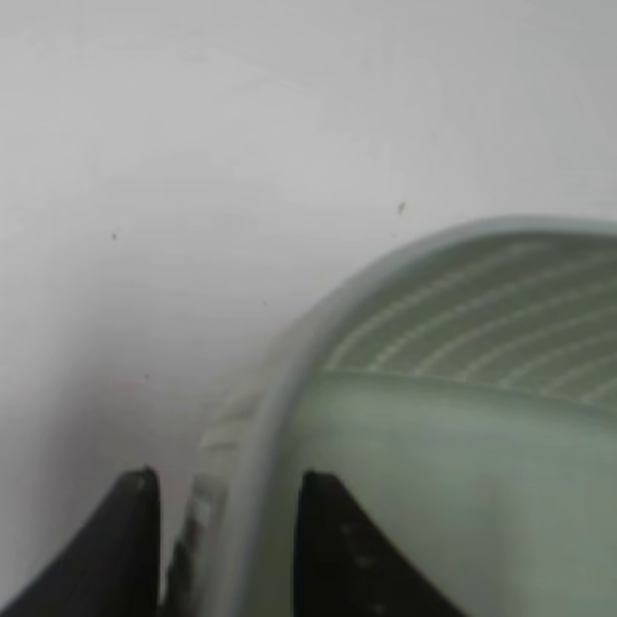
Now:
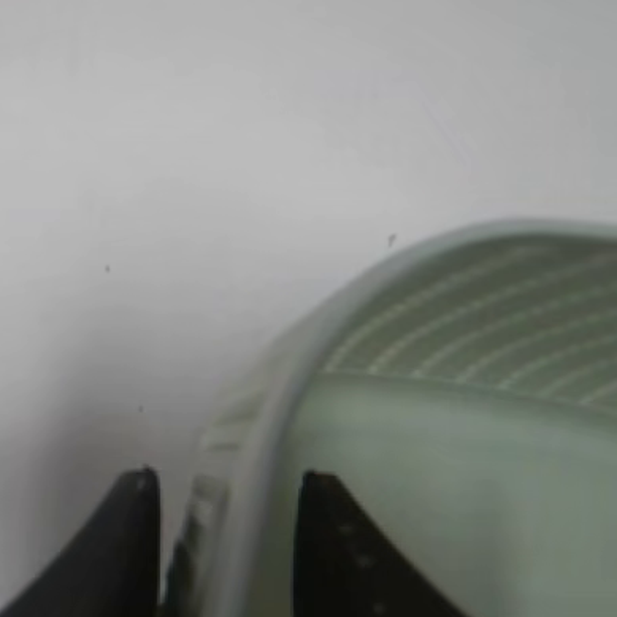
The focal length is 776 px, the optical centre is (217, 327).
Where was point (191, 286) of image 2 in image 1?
[203, 264]
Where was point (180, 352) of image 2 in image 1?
[190, 331]
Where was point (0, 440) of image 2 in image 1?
[6, 415]
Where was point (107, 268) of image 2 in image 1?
[118, 243]
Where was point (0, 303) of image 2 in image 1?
[9, 276]
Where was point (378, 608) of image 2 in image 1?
on the gripper
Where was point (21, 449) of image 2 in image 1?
[26, 425]
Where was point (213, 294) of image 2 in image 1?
[226, 273]
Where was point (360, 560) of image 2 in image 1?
on the gripper
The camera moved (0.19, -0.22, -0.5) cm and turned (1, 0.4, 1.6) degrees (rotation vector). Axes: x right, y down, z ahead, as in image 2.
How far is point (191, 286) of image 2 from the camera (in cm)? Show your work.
In image 1: (203, 264)
Lens distortion: small
Without the rotation = (203, 264) rotated by (-1, -0.4, -1.6) degrees = (196, 278)
Disparity in y = 278 − 286 = -8 px, too small to triangulate
Depth by eye ≈ 23.8 cm
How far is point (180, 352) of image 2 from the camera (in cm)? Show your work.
In image 1: (190, 331)
Lens distortion: small
Without the rotation = (190, 331) rotated by (-1, -0.4, -1.6) degrees = (185, 345)
Disparity in y = 345 − 352 = -7 px, too small to triangulate
Depth by eye ≈ 23.6 cm
